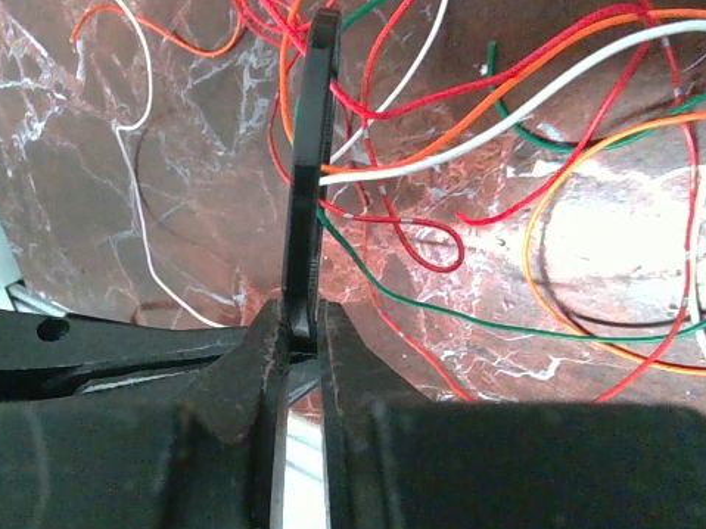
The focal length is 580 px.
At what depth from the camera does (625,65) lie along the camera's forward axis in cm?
16.8

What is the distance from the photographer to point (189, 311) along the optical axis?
0.389 meters

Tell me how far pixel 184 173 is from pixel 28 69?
17.0 centimetres

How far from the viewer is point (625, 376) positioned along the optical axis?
21.2 centimetres

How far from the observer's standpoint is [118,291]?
0.450 metres

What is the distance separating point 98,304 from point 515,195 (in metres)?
0.400

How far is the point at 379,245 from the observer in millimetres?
257

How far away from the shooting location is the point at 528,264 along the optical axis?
0.708 feet

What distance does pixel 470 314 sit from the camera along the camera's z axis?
0.242m

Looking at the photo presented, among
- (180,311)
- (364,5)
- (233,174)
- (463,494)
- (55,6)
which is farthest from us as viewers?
(180,311)

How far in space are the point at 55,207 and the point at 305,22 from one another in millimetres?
326

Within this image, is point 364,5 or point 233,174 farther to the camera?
point 233,174

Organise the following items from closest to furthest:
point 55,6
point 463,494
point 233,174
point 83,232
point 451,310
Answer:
point 463,494 < point 451,310 < point 233,174 < point 55,6 < point 83,232

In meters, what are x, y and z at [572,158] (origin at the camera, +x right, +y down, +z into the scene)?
(0.070, -0.034, 0.188)

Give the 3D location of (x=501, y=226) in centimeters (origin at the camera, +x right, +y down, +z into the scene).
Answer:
(5.4, -1.4, 21.6)

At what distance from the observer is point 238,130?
0.281m

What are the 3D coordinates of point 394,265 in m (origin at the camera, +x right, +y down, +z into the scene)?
(0.018, 0.000, 0.257)

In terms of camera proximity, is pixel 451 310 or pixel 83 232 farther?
pixel 83 232

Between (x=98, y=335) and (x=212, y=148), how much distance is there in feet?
0.538

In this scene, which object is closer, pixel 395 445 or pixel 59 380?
pixel 395 445

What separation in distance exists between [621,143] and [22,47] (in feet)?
1.273

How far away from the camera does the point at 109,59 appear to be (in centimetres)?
32.2

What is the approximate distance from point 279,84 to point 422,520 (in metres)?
0.241
